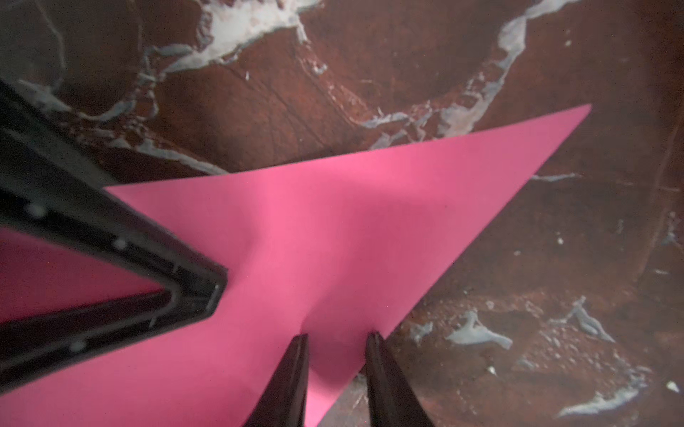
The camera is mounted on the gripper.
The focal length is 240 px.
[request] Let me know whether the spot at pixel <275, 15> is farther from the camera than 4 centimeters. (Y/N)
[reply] Y
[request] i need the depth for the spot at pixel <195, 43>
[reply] About 8.5 centimeters
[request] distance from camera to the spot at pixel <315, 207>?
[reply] About 9.0 centimeters
